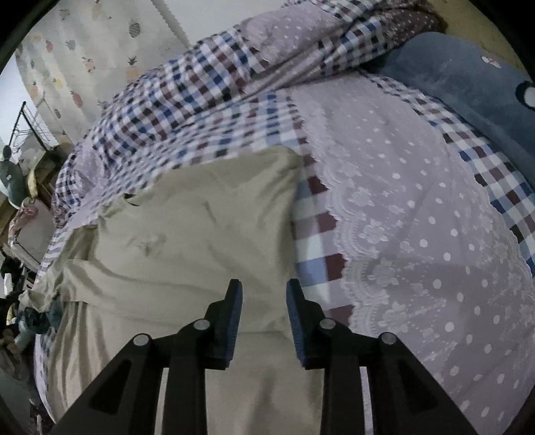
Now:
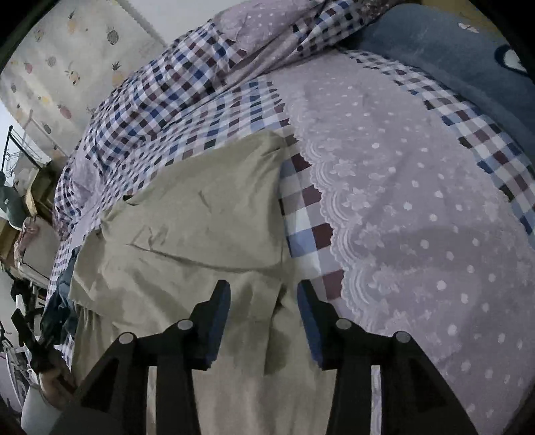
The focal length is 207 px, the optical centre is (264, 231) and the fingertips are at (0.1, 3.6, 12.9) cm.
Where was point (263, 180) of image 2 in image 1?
[276, 200]
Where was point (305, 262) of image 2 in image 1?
[314, 293]
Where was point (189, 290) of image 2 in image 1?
[183, 303]
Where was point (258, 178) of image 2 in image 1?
[271, 196]
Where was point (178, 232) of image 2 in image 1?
[178, 241]
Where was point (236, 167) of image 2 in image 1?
[247, 182]
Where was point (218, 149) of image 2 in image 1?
[229, 160]
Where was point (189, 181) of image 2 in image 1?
[195, 189]
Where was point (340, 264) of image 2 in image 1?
[351, 299]
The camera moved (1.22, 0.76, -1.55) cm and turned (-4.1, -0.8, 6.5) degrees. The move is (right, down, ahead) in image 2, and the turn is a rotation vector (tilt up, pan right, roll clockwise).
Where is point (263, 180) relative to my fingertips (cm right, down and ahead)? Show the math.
Same point in image 1: (276, 200)
Lens distortion: small
Without the rotation = (276, 200) rotated by (4.1, 0.8, -6.5) degrees = (275, 183)
Shift in x = 275 - 263 = 12 px
Pixels from centre = 275 - 264 = 11 px
Depth = (focal length * move right - pixels from centre * move ahead) / shift = (207 * 1.22 - 11 * (-1.55)) / 12 = (252.54 - (-17.05)) / 12 = 269.59 / 12 = 22.5 cm
Right of the camera ≈ -0.1 cm
Down from the camera ≈ -5.7 cm
From the fingertips = (right, down, depth) - fingertips = (-0.1, -5.7, 22.5) - (0.1, 3.6, 12.9) = (-0.2, -9.3, 9.6) cm
Is that point where the fingertips would close? no
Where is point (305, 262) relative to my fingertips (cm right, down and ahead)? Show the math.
Same point in image 1: (314, 293)
Lens distortion: too large to triangulate
Depth by eye ≈ 18.6 cm
Right of the camera = (x - centre x) * depth / focal length = (305 - 264) * 18.6 / 207 = 3.7 cm
Down from the camera = (y - centre y) * depth / focal length = (262 - 231) * 18.6 / 207 = 2.8 cm
From the fingertips = (right, down, depth) - fingertips = (3.7, 2.8, 18.6) - (0.1, 3.6, 12.9) = (3.6, -0.8, 5.7) cm
Is that point where the fingertips would close? no
